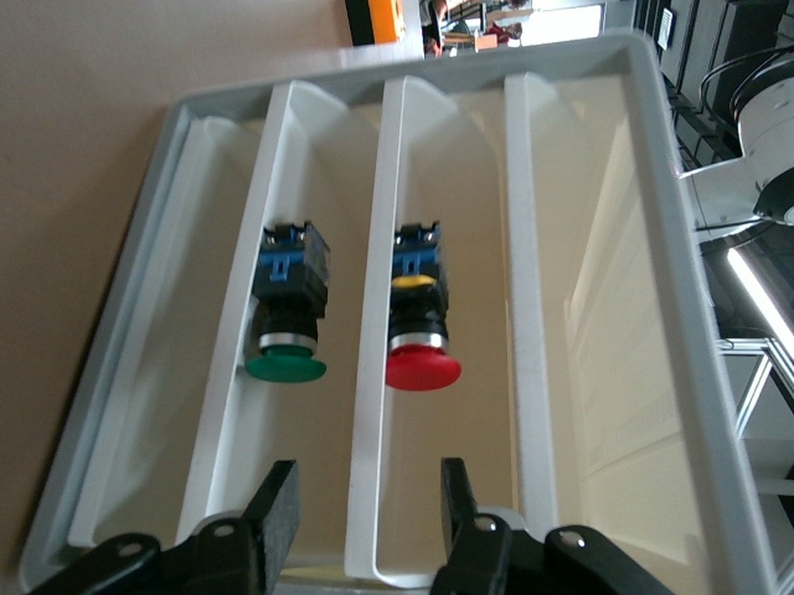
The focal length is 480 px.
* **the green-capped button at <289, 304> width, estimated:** 3.4 centimetres
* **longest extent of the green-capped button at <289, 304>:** 8.0 centimetres
